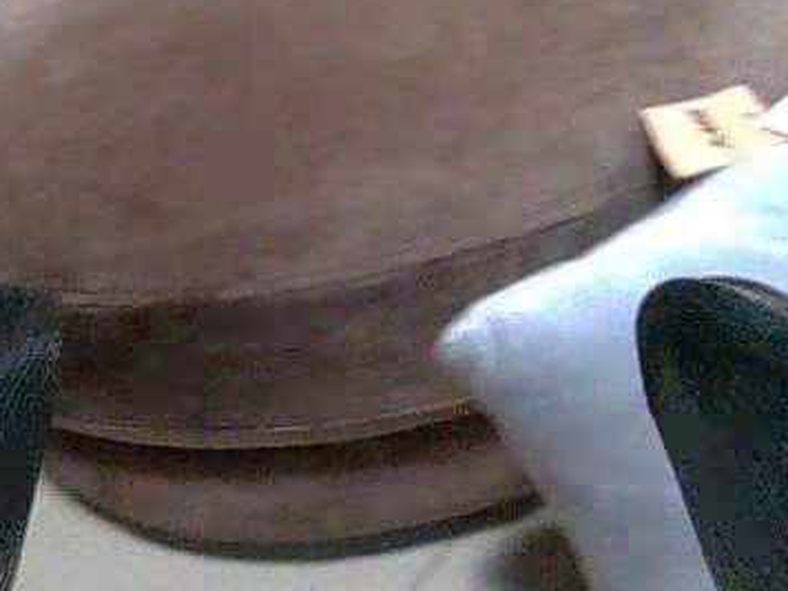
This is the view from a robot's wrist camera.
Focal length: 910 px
**Question:** Ignore everything else; how wide is the orange tag at column 713, row 131?
1. 0.098 meters 2. 0.050 meters
**Answer:** 2

